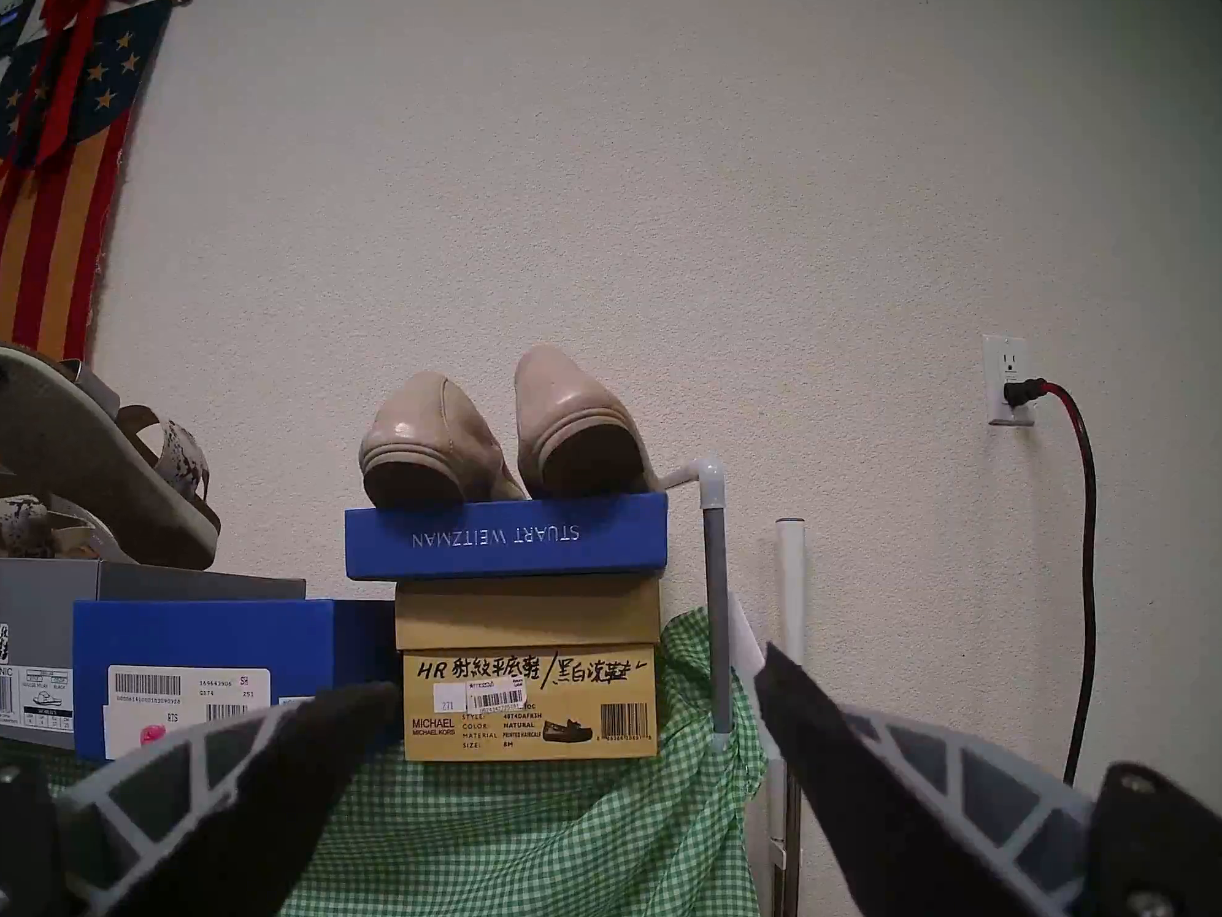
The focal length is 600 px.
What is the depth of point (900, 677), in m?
0.659
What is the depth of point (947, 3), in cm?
68.9
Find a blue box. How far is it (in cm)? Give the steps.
Location: (589, 532)
Edge pixels: (345, 542), (666, 532)
Size in the image = √((666 − 345)² + (542 − 532)²) = 321 px
Actual size ≈ 16.5 cm
Depth = focal length × actual size ÷ size in the image = 600 × 16.5 ÷ 321 = 30.8 cm
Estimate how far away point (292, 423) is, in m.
0.662
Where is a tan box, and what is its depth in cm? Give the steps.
Location: (583, 701)
Edge pixels: (528, 647), (532, 759)
Size in the image = √((532 − 528)² + (759 − 647)²) = 112 px
Actual size ≈ 6.2 cm
Depth = focal length × actual size ÷ size in the image = 600 × 6.2 ÷ 112 = 33.2 cm
